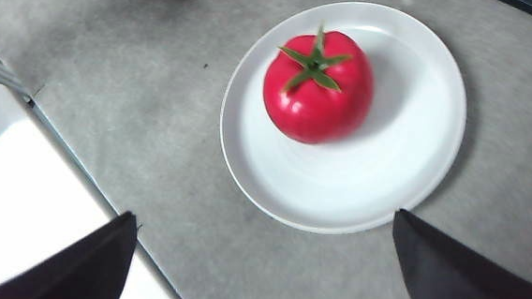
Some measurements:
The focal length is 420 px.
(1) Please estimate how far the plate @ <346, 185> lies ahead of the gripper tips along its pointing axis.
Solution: 169 millimetres
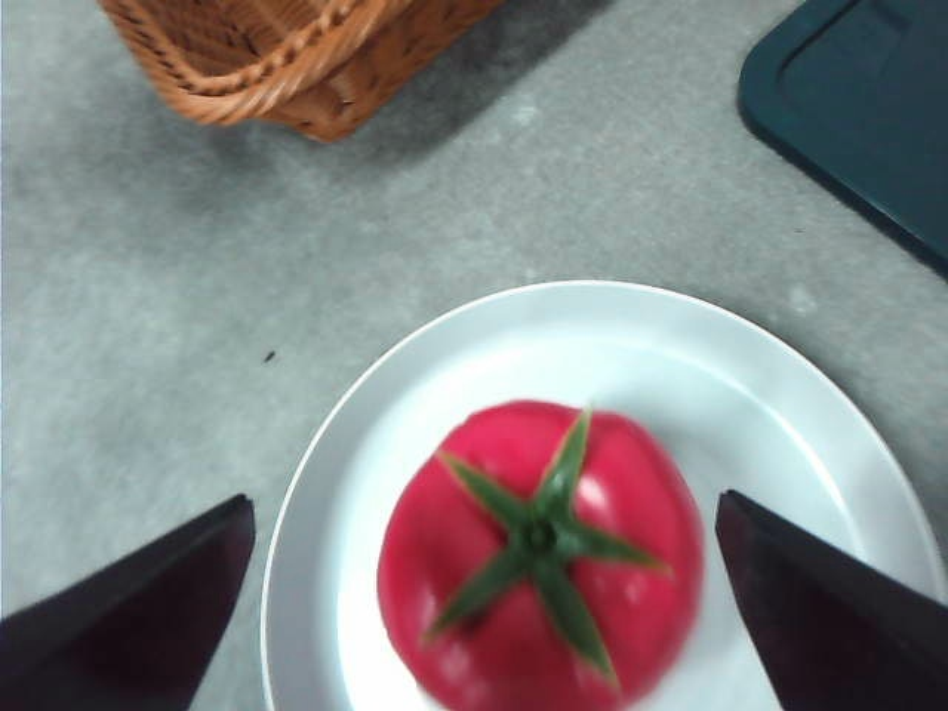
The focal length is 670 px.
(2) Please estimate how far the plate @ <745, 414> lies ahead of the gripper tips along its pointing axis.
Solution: 76 millimetres
